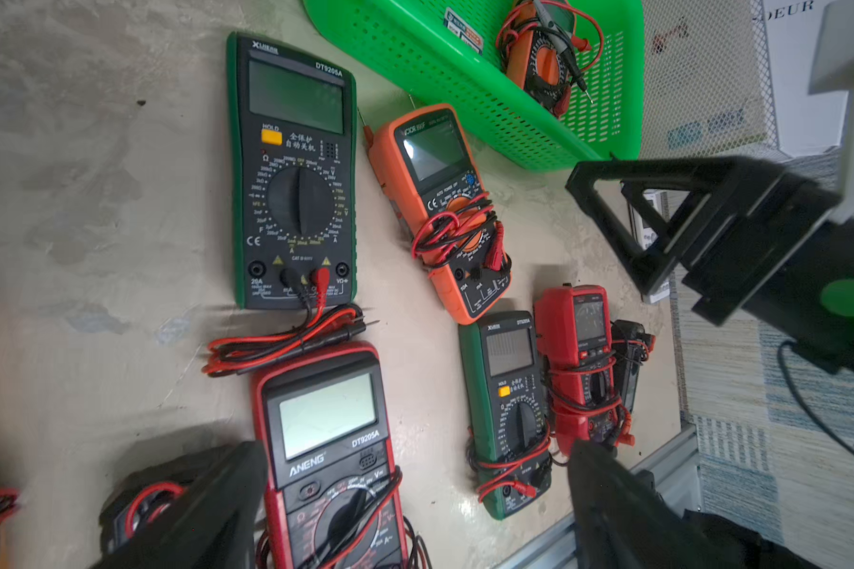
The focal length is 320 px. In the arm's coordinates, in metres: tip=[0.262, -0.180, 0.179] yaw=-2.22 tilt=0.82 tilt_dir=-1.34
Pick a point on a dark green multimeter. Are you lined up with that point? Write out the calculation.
Dark green multimeter: at (293, 171)
Going straight down, the gripper lands at: (304, 386)
Gap right in the picture ≈ -0.012 m
Gap up in the picture ≈ 0.129 m
Picture right, in the arm's axes = (cos(yaw), sin(yaw)) = (cos(-2.22), sin(-2.22)) = (-0.605, -0.797)
Picture up, in the arm's axes = (-sin(yaw), cos(yaw)) = (0.797, -0.605)
Move = gap right · picture right + gap up · picture up = -0.012 · (-0.605, -0.797) + 0.129 · (0.797, -0.605) = (0.110, -0.068) m
New position = tip + move = (0.262, -0.180) + (0.110, -0.068) = (0.372, -0.248) m
Length of the move = √(0.110² + (-0.068)²) = 0.129 m
Lined up (within 0.02 m)? 0.129 ≥ 0.02, so no
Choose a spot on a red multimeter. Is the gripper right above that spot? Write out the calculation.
Red multimeter: at (329, 442)
Going straight down, the gripper lands at: (304, 386)
Gap right in the picture ≈ 0.017 m
Gap up in the picture ≈ -0.035 m
Picture right, in the arm's axes = (cos(yaw), sin(yaw)) = (cos(-2.22), sin(-2.22)) = (-0.605, -0.797)
Picture up, in the arm's axes = (-sin(yaw), cos(yaw)) = (0.797, -0.605)
Move = gap right · picture right + gap up · picture up = 0.017 · (-0.605, -0.797) + (-0.035) · (0.797, -0.605) = (-0.038, 0.008) m
New position = tip + move = (0.262, -0.180) + (-0.038, 0.008) = (0.224, -0.172) m
Length of the move = √((-0.038)² + 0.008²) = 0.039 m
Lined up (within 0.02 m)? 0.039 ≥ 0.02, so no
